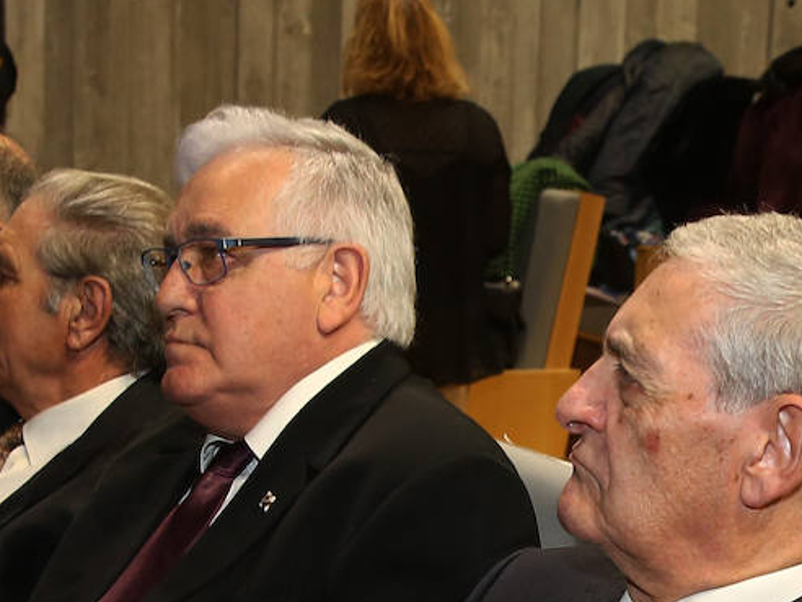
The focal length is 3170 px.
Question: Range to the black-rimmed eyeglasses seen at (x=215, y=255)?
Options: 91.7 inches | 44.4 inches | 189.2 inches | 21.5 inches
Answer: 91.7 inches

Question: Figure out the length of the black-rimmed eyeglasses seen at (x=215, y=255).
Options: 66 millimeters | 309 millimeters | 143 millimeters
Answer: 143 millimeters

